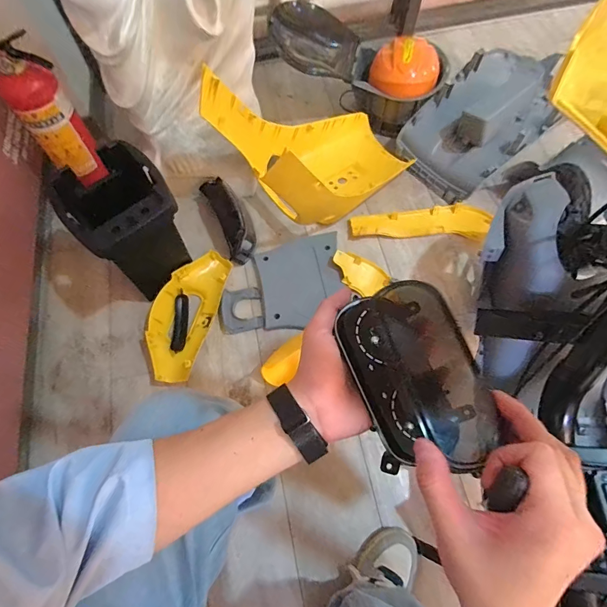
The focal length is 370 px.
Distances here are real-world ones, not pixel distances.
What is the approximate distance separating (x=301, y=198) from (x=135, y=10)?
0.510 m

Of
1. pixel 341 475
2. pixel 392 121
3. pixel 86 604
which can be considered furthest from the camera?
pixel 392 121

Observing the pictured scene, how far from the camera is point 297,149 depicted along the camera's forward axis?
1137mm

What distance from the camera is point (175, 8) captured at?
0.894 meters

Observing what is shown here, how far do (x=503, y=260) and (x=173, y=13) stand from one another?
912 mm

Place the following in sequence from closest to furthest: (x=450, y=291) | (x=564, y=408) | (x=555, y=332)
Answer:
(x=555, y=332), (x=564, y=408), (x=450, y=291)

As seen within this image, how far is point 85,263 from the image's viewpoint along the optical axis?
1.066m

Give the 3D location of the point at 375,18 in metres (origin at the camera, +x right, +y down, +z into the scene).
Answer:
(0.251, -1.017, 1.444)

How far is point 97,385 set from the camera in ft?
2.980

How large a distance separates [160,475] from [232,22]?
1.042m

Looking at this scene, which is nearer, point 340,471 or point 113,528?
point 113,528

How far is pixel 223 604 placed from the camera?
2.296ft

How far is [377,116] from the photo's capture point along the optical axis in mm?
1209

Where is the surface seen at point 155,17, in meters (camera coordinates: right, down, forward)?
(-0.335, -0.634, 0.863)

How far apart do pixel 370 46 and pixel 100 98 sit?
3.102ft

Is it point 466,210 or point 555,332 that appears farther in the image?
point 466,210

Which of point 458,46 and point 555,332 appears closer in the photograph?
point 555,332

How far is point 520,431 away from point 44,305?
3.757 feet

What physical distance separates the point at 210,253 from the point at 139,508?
820 mm

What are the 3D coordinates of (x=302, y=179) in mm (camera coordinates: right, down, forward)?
(-5, -259, 811)

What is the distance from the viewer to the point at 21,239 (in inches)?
36.18

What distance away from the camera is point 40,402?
855 mm

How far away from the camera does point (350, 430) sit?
11.94 inches
